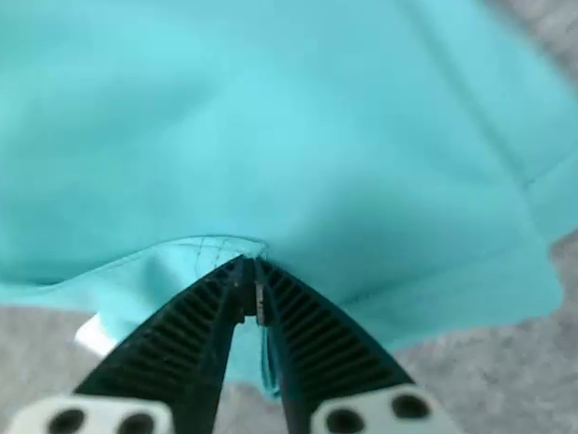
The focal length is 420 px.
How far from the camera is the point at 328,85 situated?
0.11 meters

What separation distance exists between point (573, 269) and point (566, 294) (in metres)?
0.01

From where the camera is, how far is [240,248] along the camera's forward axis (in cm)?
13.7

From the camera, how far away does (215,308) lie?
0.353 ft

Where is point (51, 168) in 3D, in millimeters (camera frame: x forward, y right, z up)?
(129, -72, 15)

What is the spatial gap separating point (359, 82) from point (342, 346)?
0.216ft

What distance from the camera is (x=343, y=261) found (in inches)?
5.50

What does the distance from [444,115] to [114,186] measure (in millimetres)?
98

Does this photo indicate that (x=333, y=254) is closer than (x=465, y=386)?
Yes

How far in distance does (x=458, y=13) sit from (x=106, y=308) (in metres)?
0.14

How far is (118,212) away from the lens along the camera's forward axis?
0.446ft

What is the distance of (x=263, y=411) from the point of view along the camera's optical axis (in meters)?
0.20

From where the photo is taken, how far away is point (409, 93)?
111 millimetres

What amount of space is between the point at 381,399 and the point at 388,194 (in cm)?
6.3

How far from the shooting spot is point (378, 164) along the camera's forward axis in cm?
12.1

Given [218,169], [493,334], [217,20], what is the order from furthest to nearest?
[493,334], [218,169], [217,20]

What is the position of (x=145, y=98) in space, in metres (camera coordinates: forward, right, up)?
(0.117, -0.040, 0.033)

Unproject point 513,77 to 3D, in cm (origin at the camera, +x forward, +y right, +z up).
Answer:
(10.8, 5.7, 3.5)

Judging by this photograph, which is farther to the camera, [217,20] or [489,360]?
[489,360]

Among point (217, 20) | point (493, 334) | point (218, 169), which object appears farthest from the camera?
point (493, 334)

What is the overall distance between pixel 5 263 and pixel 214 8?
0.378 feet

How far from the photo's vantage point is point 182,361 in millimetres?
90
